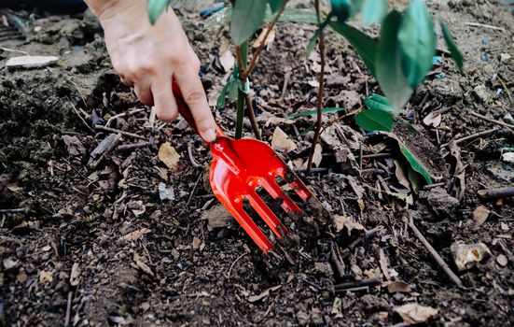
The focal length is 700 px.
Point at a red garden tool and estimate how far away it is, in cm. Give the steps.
Pixel: (246, 180)
Edge pixels: (173, 85), (285, 233)
Size in the image = sqrt((285 - 173)**2 + (233 - 85)**2) = 186 px
Actual size ~ 18.5 cm
Distance from the camera = focal length * actual size / size in the image = 700 * 18.5 / 186 = 69.6 cm
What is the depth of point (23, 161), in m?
0.740
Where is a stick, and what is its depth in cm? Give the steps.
Pixel: (434, 253)
Edge pixels: (407, 213), (461, 288)
Size in the image = sqrt((461 - 407)**2 + (288 - 213)**2) = 92 px
Actual size ~ 8.6 cm
Distance from the camera = focal length * actual size / size in the image = 700 * 8.6 / 92 = 65.4 cm
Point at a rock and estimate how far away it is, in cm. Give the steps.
Pixel: (31, 62)
Edge pixels: (6, 63), (58, 59)
Size in the image = sqrt((58 - 6)**2 + (63 - 59)**2) = 52 px
Actual size ~ 6.2 cm
Distance from the camera = focal length * actual size / size in the image = 700 * 6.2 / 52 = 83.5 cm
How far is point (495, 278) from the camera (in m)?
0.648
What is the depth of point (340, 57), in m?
0.890
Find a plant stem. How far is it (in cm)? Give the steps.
Pixel: (243, 95)
Edge pixels: (241, 45), (242, 135)
Size in the image = sqrt((242 - 241)**2 + (135 - 45)**2) = 90 px
Actual size ~ 8.4 cm
Distance from the camera = focal length * actual size / size in the image = 700 * 8.4 / 90 = 65.3 cm
